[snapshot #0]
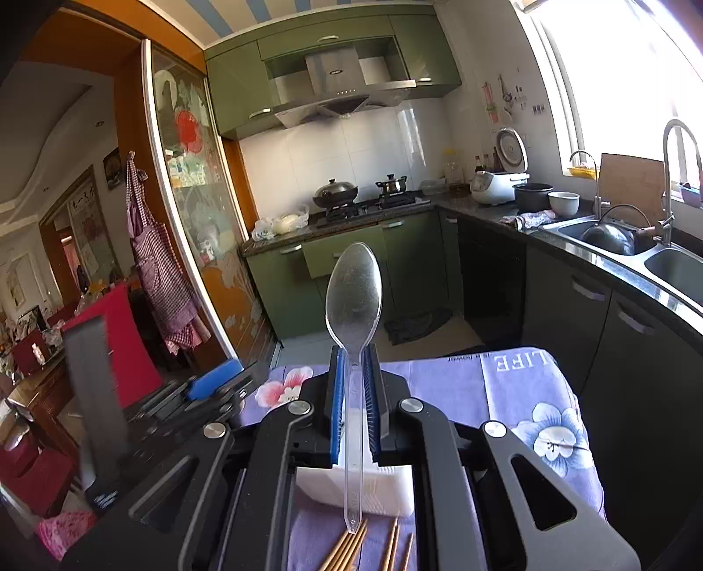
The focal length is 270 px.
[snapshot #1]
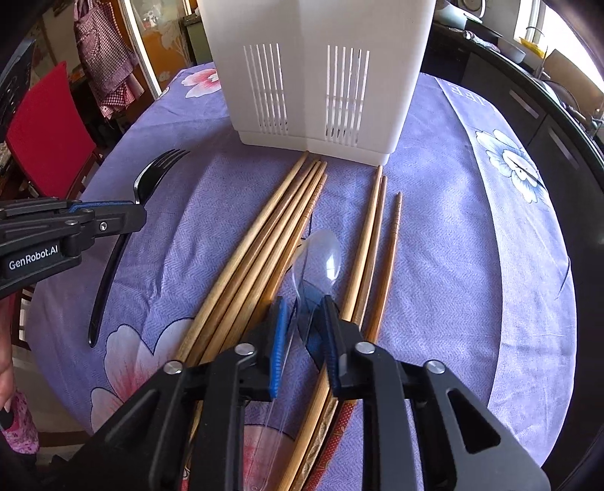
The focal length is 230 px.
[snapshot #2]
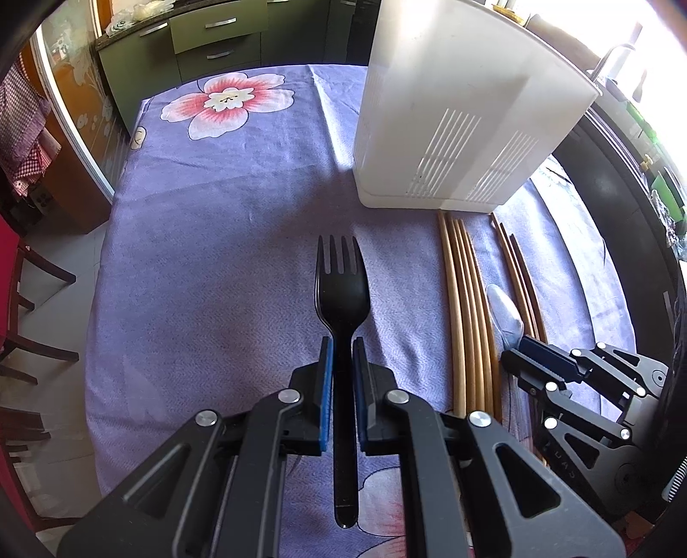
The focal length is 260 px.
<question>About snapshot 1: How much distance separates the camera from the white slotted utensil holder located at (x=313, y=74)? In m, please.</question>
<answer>Estimated at 0.11 metres.</answer>
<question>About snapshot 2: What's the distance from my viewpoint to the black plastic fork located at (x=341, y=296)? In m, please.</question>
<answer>I'd say 0.13 metres.</answer>
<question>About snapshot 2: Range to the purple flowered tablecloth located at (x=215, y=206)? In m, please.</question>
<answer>Roughly 0.18 metres.</answer>
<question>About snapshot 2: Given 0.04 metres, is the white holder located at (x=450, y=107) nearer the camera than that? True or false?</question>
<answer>false</answer>
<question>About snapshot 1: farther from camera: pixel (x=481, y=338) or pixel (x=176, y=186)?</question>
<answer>Pixel (x=176, y=186) is the more distant one.</answer>
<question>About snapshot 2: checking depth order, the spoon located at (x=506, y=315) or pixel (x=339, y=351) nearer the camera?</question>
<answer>Looks like pixel (x=339, y=351).</answer>
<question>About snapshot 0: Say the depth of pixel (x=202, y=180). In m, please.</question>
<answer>Around 1.29 metres.</answer>
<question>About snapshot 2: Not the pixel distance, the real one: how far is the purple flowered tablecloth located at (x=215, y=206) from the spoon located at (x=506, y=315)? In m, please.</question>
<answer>It comes to 0.24 metres.</answer>
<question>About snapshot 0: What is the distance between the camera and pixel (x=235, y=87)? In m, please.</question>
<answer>Looks like 1.35 metres.</answer>
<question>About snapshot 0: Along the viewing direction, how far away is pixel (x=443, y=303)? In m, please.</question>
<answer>Maybe 1.87 metres.</answer>
